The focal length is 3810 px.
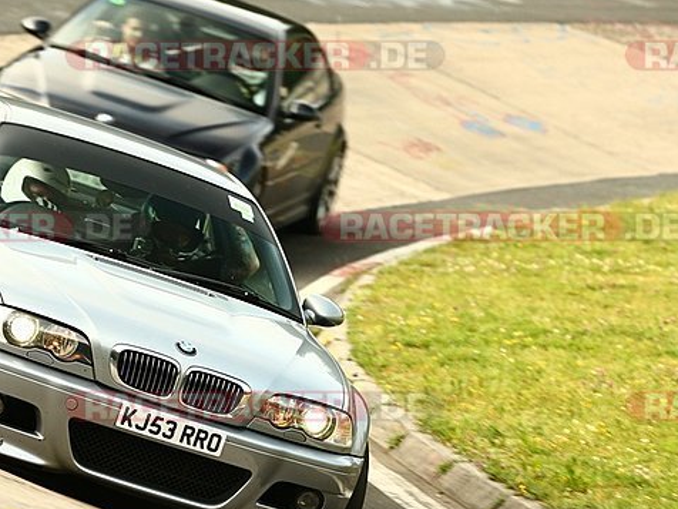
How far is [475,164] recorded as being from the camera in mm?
41017

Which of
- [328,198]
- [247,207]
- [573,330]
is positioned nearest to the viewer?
[247,207]

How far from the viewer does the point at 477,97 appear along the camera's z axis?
4634 centimetres

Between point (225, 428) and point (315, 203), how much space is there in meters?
16.8

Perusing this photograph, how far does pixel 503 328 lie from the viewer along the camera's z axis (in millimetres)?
26252

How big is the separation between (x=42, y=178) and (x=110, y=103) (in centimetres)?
890

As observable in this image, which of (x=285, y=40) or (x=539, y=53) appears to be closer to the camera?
(x=285, y=40)

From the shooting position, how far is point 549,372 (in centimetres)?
2394

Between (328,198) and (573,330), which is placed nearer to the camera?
(573,330)

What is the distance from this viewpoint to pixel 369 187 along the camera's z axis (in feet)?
122

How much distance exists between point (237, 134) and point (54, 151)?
30.8ft

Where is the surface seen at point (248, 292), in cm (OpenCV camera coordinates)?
(-42, 18, 1760)

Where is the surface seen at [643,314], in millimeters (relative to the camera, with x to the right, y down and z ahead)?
(2236, 440, 28091)

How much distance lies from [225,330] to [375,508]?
2.92 metres

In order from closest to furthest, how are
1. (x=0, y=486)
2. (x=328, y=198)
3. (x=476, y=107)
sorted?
(x=0, y=486), (x=328, y=198), (x=476, y=107)

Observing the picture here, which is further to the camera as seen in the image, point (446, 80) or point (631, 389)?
point (446, 80)

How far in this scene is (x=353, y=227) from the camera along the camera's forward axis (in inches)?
1345

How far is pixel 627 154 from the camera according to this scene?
148 ft

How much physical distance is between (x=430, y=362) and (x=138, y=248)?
271 inches

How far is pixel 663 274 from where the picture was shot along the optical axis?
103 ft

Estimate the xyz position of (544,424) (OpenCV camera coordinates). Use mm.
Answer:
(1159, 955, 21500)

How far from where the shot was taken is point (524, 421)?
21544 millimetres

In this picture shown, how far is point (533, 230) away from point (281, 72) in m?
5.41
